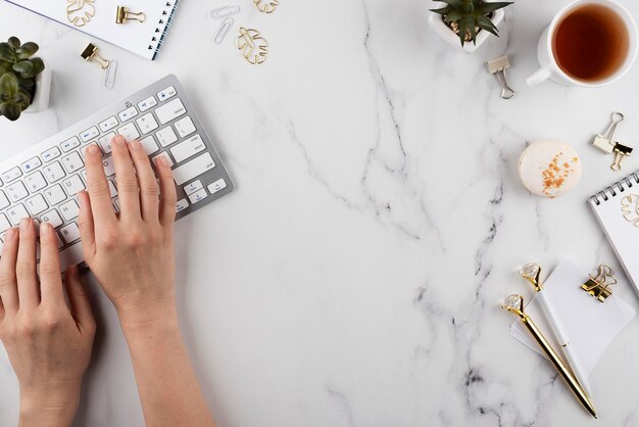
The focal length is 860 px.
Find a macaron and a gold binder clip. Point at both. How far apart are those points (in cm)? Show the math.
Macaron: pixel (549, 168), depth ≈ 69.7 cm
Gold binder clip: pixel (600, 283), depth ≈ 72.1 cm
Gap in the image plane ≈ 10.7 cm
Depth gap = 72.1 − 69.7 = 2.4 cm
Straight-line distance = √(gap in the image plane² + depth gap²) = √(10.7² + 2.4²) = 11.0 cm
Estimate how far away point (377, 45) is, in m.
0.718
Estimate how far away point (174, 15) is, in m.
0.713
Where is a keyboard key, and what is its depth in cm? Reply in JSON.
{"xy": [193, 169], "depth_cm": 70.0}
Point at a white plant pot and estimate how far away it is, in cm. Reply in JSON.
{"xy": [455, 38], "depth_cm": 68.7}
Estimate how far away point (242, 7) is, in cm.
71.6
